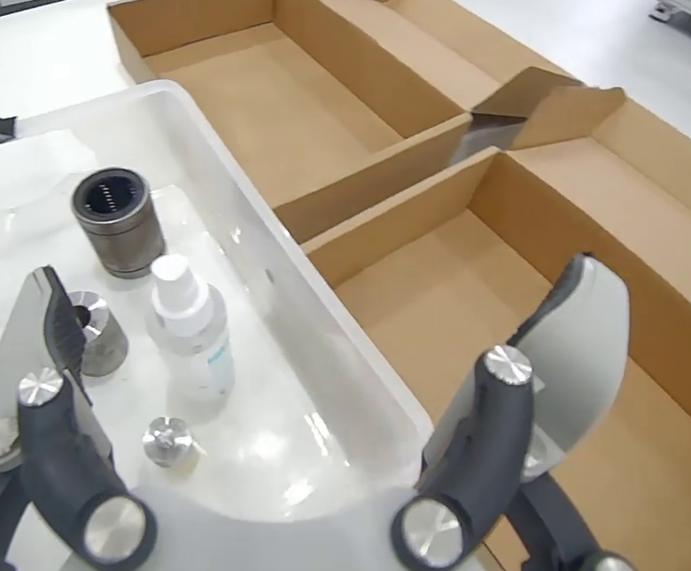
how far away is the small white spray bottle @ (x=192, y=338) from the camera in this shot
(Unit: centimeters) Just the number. 19.9
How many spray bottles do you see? Just one.
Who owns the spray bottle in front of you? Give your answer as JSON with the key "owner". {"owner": "can't tell from the photo"}
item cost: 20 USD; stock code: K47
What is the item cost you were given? 20 USD
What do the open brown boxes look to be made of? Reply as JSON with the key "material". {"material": "cardboard"}
